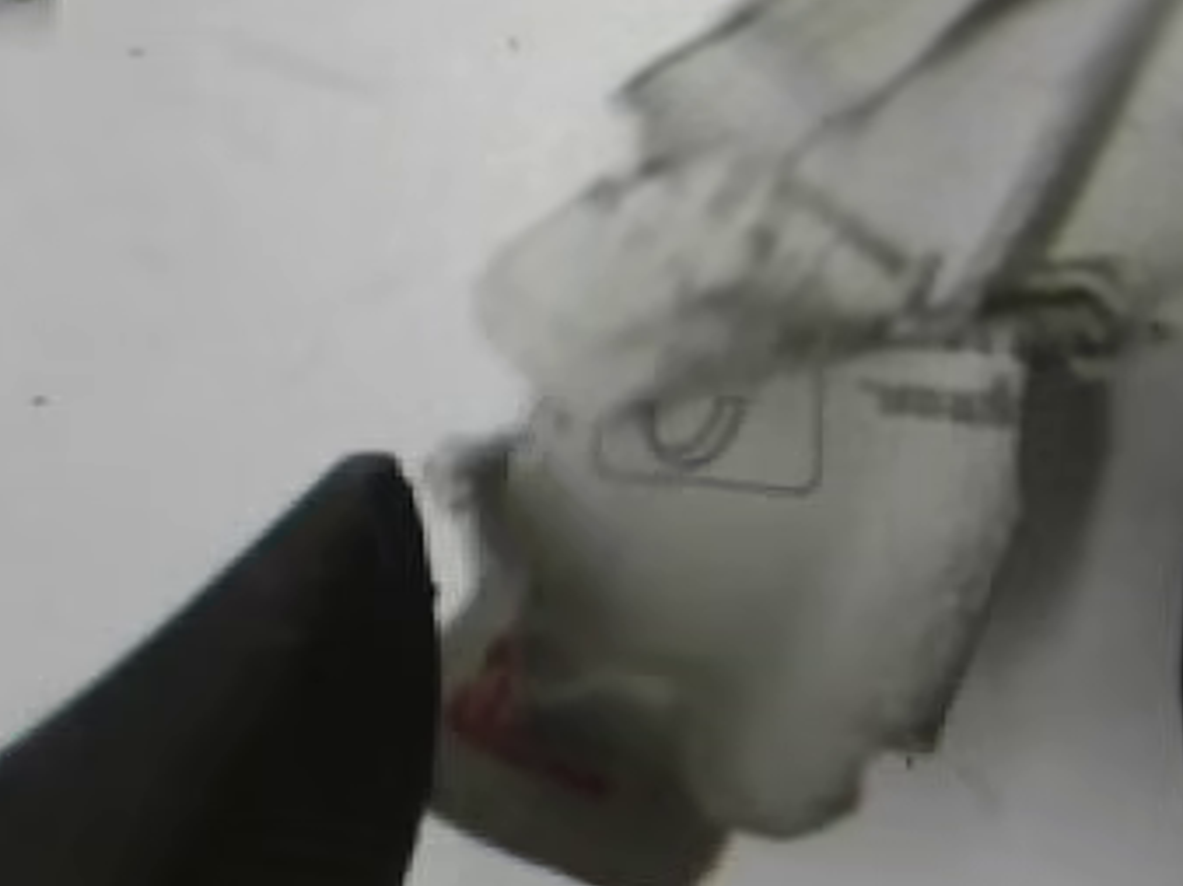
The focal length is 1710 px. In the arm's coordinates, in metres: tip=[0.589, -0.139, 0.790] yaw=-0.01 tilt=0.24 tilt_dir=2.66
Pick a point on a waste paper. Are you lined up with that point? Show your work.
Waste paper: at (824, 390)
Going straight down, the gripper lands at: (835, 526)
Error right in the image: about -0.001 m
Error up in the image: about 0.011 m
Image right, in the arm's axes = (cos(yaw), sin(yaw)) = (cos(-0.01), sin(-0.01)) = (1.000, -0.010)
Image up, in the arm's axes = (-sin(yaw), cos(yaw)) = (0.010, 1.000)
Move = error right * image right + error up * image up = -0.001 * (1.000, -0.010) + 0.011 * (0.010, 1.000) = (-0.001, 0.011) m
Target = tip + move = (0.589, -0.139) + (-0.001, 0.011) = (0.588, -0.128) m
Distance to move = sqrt((-0.001)^2 + 0.011^2) = 0.011 m
Lined up (within 0.02 m)? 0.011 < 0.02, so yes
